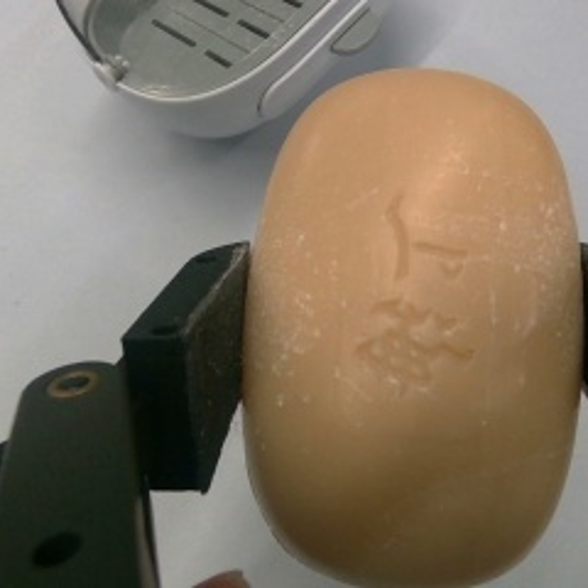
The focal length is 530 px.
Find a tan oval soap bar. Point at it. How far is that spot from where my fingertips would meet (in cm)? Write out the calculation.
Where the fingertips would meet: at (398, 271), depth ~ 10.8 cm
Tan oval soap bar: at (412, 309), depth ~ 7.4 cm
Forward = object depth - fingertip depth = 7.4 - 10.8 = -3.4 cm
Right of the fingertips ~ 0.1 cm
Down from the fingertips ~ 0.7 cm
Straight-line distance = sqrt(forward**2 + right**2 + down**2) = sqrt((-3.4)**2 + 0.1**2 + 0.7**2) = 3.5 cm
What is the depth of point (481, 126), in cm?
8.4
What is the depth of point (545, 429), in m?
0.079
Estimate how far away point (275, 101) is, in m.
0.181
